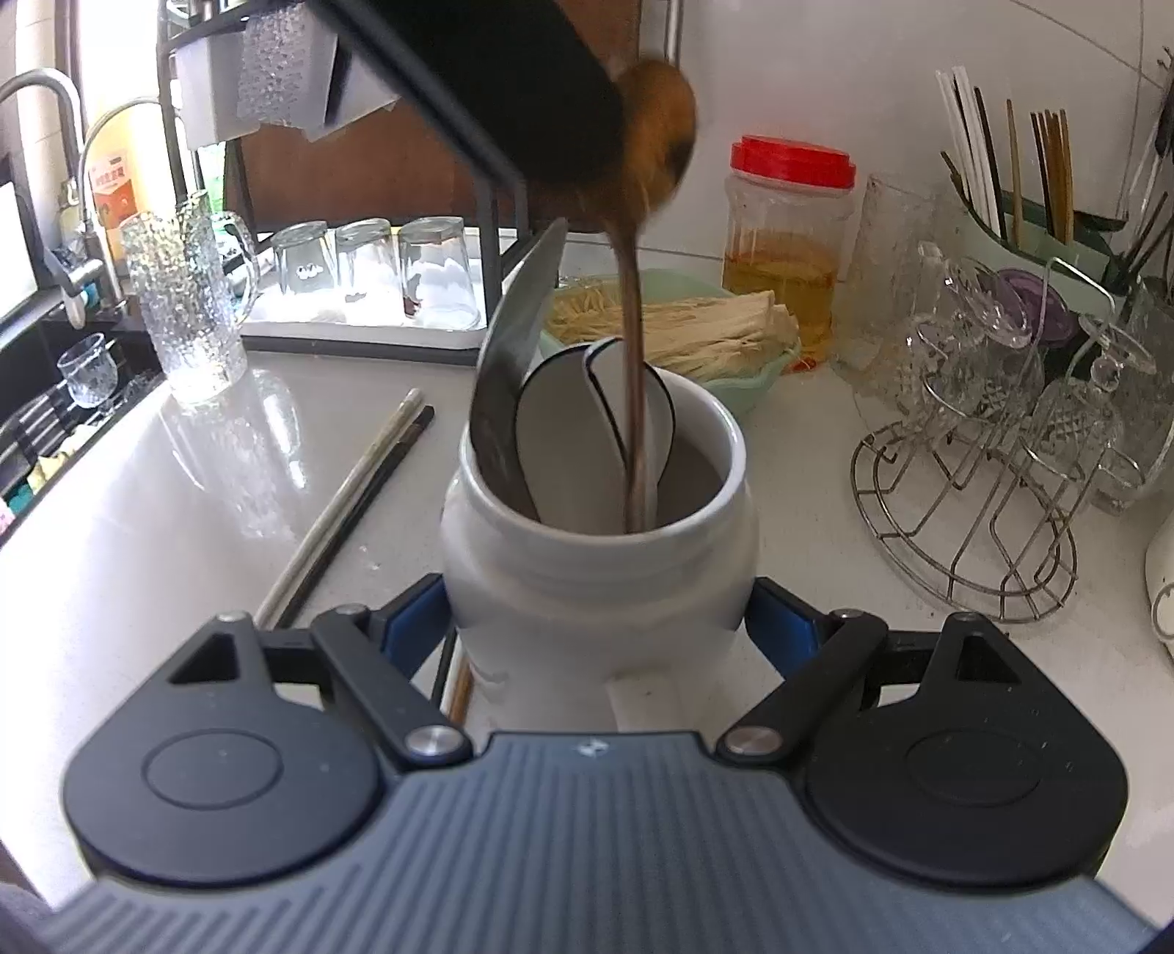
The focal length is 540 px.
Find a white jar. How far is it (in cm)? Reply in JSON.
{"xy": [580, 634], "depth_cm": 9.7}
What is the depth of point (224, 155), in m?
0.364
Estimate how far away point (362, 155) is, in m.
0.373
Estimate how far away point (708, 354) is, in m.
0.270
